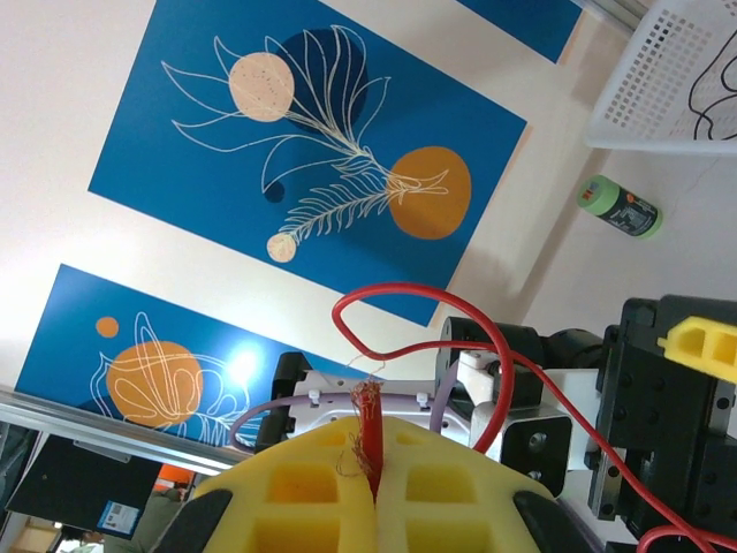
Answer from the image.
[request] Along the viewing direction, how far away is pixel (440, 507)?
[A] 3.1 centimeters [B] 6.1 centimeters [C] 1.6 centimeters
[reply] [B]
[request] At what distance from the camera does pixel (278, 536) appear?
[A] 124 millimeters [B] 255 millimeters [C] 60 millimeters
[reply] [C]
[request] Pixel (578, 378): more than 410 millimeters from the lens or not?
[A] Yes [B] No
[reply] [B]
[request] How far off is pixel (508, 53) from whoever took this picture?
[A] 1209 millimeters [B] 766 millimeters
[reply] [B]
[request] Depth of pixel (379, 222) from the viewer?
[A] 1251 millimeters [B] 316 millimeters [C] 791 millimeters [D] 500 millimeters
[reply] [C]
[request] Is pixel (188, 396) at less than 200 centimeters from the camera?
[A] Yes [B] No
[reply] [A]
